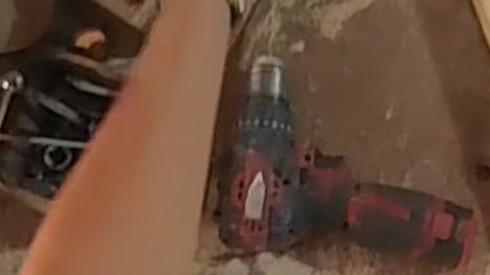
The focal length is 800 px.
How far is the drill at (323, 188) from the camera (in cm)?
62.4
